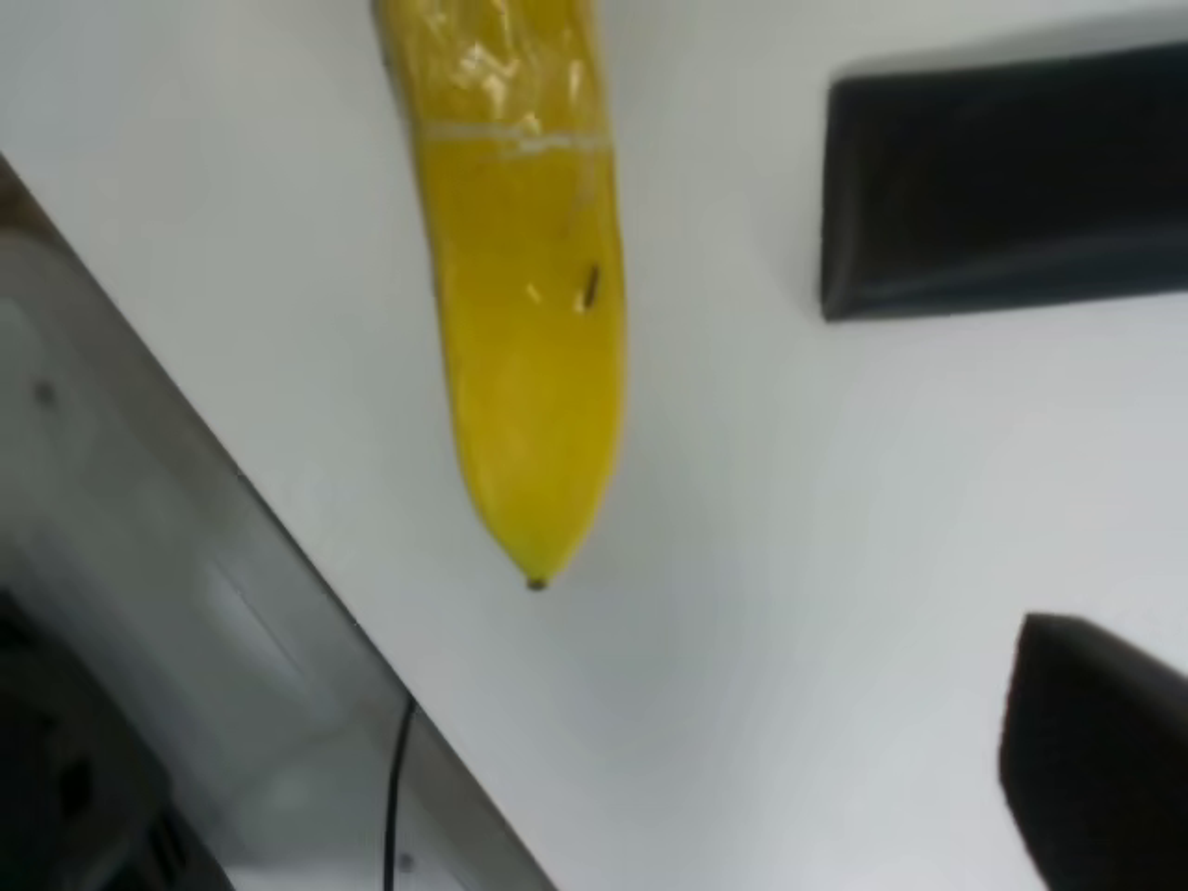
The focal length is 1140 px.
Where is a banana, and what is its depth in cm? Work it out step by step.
Location: (529, 316)
Edges: (436, 299), (622, 264)
Size in pixels = sqrt((622 - 436)^2 + (299 - 264)^2) = 189 px
Actual size ≈ 5.8 cm
Depth = focal length * actual size / size in pixels = 1140 * 5.8 / 189 = 35.0 cm
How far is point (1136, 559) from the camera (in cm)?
35.7
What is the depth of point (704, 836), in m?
0.381
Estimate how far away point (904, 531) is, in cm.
36.0
